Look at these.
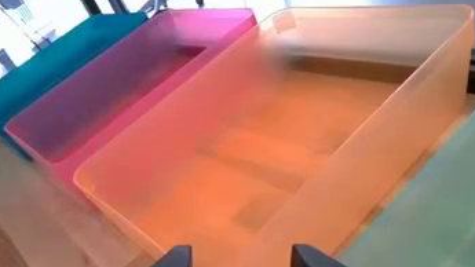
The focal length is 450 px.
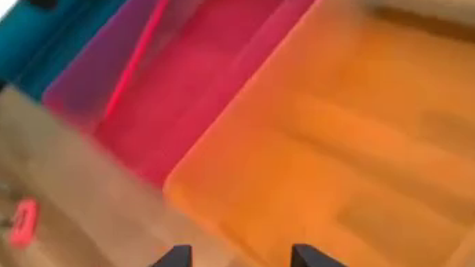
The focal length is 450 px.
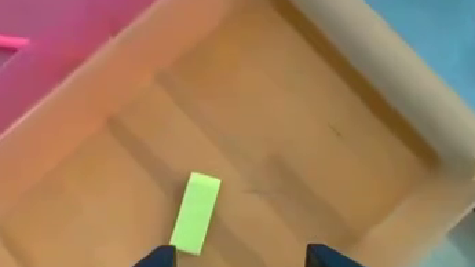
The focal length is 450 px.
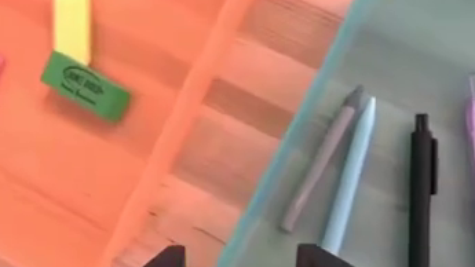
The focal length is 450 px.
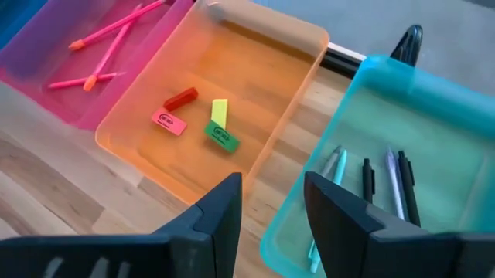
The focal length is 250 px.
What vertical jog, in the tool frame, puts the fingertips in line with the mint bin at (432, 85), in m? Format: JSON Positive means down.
{"down_m": -0.014}
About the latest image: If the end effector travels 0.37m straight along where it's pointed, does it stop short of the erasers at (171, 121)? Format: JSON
{"answer": false}
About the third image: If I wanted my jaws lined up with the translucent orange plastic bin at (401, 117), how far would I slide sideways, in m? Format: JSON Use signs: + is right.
{"right_m": 0.115}
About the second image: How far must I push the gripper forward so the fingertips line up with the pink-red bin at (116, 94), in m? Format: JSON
{"answer_m": 0.412}
